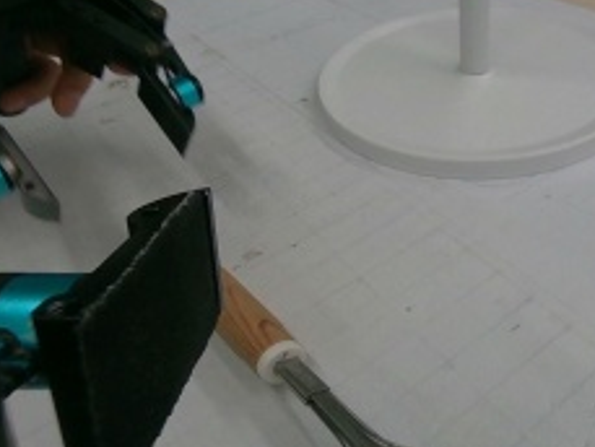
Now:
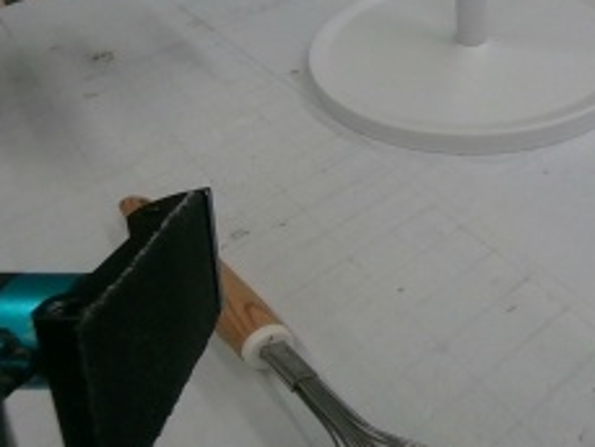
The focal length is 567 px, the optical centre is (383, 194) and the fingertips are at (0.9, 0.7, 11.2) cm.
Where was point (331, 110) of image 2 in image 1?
[340, 136]
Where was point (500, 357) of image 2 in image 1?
[505, 373]
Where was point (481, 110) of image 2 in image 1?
[485, 137]
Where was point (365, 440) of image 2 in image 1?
out of view
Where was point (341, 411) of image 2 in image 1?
[354, 424]
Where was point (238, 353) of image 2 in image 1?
[253, 368]
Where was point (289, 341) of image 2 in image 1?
[302, 357]
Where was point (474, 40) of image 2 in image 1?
[477, 69]
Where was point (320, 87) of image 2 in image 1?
[330, 114]
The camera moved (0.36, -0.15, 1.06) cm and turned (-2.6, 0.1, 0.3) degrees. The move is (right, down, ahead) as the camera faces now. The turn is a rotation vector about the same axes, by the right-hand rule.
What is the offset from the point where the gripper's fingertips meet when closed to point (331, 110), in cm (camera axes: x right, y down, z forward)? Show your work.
In image 1: (340, 136)
Lens distortion: small
With the camera's turn undone = (340, 136) rotated by (2.6, -0.1, -0.3) degrees = (338, 110)
Disparity in x = 338 - 331 = 7 px, too small to triangulate
Depth: about 32.5 cm
Right of the camera = (x - centre x) * depth / focal length = (331 - 383) * 32.5 / 567 = -3.0 cm
Down from the camera = (y - centre y) * depth / focal length = (110 - 194) * 32.5 / 567 = -4.8 cm
From the fingertips = (right, down, depth) - fingertips = (-3.0, -4.8, 32.5) - (0.9, 0.7, 11.2) = (-3.9, -5.5, 21.3) cm
Between the fingers? no
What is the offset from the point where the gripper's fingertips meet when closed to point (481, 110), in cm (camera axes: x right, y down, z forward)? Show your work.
In image 1: (485, 137)
Lens distortion: small
With the camera's turn undone = (485, 137) rotated by (2.6, -0.1, -0.3) degrees = (484, 110)
Disparity in x = 484 - 481 = 3 px, too small to triangulate
Depth: about 29.9 cm
Right of the camera = (x - centre x) * depth / focal length = (481 - 383) * 29.9 / 567 = 5.2 cm
Down from the camera = (y - centre y) * depth / focal length = (110 - 194) * 29.9 / 567 = -4.4 cm
From the fingertips = (right, down, depth) - fingertips = (5.2, -4.4, 29.9) - (0.9, 0.7, 11.2) = (4.3, -5.1, 18.7) cm
Between the fingers? no
